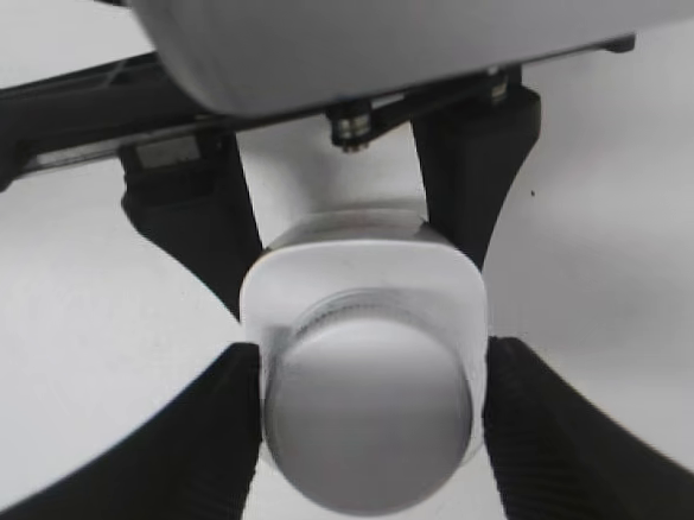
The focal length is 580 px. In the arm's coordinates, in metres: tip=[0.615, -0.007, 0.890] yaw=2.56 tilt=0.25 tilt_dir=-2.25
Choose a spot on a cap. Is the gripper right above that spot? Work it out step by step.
Cap: pixel (367, 416)
Spot straight below the gripper: (375, 385)
Gap right in the picture ≈ -0.001 m
Gap up in the picture ≈ 0.000 m
Picture right, in the arm's axes = (cos(yaw), sin(yaw)) = (cos(2.56), sin(2.56)) = (-0.836, 0.549)
Picture up, in the arm's axes = (-sin(yaw), cos(yaw)) = (-0.549, -0.836)
Move = gap right · picture right + gap up · picture up = -0.001 · (-0.836, 0.549) + 0.000 · (-0.549, -0.836) = (0.001, -0.001) m
Goal = tip + move = (0.615, -0.007) + (0.001, -0.001) = (0.616, -0.008) m
Length of the move = √(0.001² + (-0.001)²) = 0.001 m
Lined up (within 0.02 m)? 0.001 < 0.02, so yes
